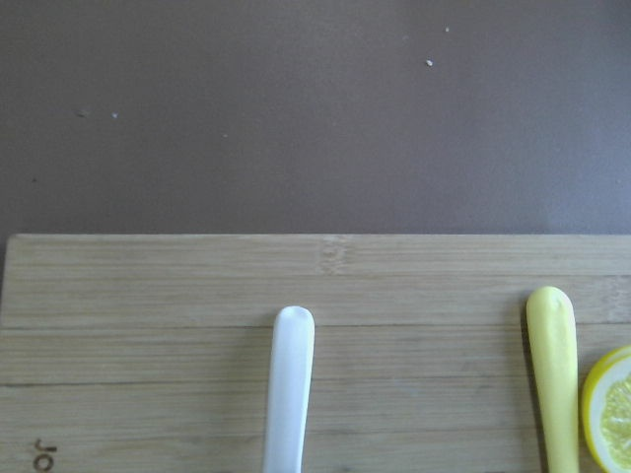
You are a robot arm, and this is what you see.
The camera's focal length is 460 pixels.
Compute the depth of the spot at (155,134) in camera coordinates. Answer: Around 229 millimetres
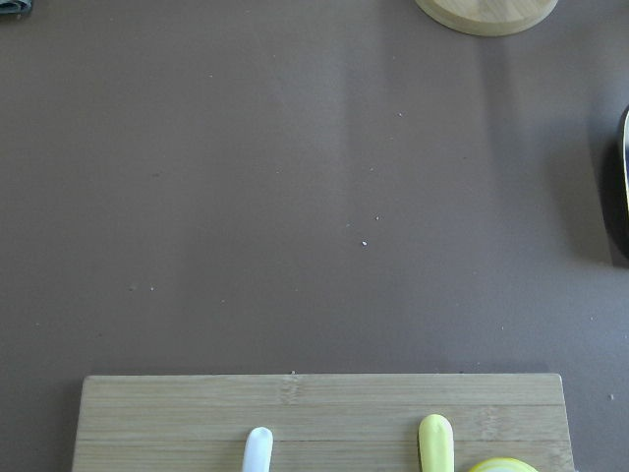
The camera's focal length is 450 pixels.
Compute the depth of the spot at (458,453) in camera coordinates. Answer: Around 296 millimetres
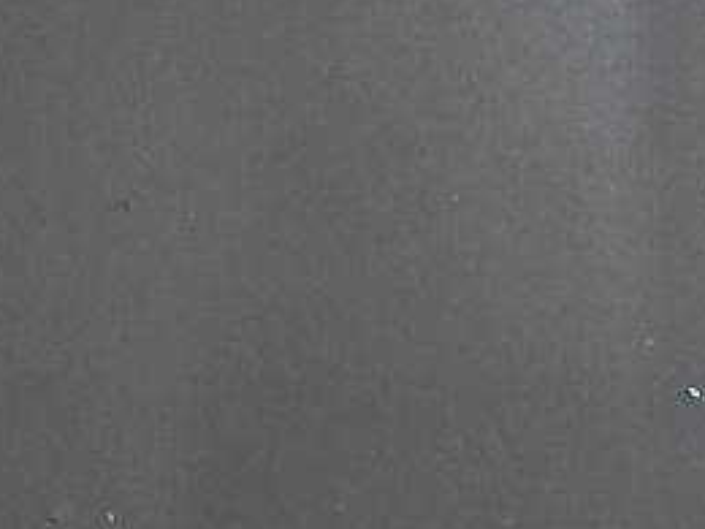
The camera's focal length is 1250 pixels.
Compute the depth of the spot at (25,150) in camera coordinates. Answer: Around 406 millimetres
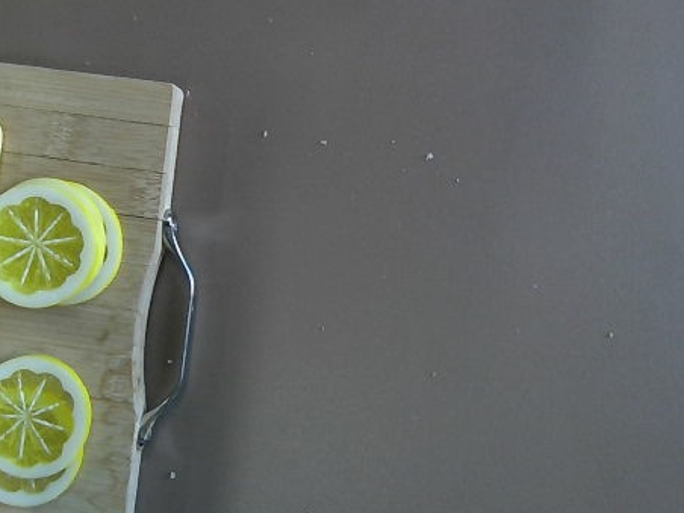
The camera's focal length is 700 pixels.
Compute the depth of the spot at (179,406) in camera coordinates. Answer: Around 351 millimetres
